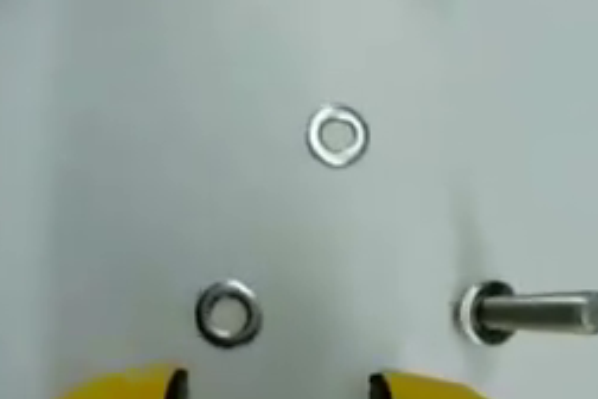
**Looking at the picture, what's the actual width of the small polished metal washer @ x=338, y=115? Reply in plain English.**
About 1.9 centimeters.

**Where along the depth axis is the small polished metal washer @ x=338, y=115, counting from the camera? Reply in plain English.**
Roughly 15.6 centimeters.

